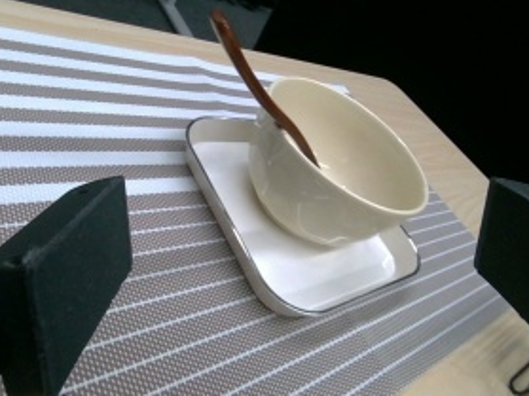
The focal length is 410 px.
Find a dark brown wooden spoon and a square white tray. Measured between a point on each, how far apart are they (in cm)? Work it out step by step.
Dark brown wooden spoon: at (224, 31), depth ≈ 16.8 cm
Square white tray: at (308, 277), depth ≈ 25.2 cm
Gap across the image ≈ 13.0 cm
Depth gap = 25.2 − 16.8 = 8.4 cm
Distance = √(gap across the image² + depth gap²) = √(13.0² + 8.4²) = 15.5 cm
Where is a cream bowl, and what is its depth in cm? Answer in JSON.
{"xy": [338, 201], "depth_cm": 22.0}
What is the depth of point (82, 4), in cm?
169.1
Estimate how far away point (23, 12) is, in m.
0.302
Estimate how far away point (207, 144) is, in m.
0.293
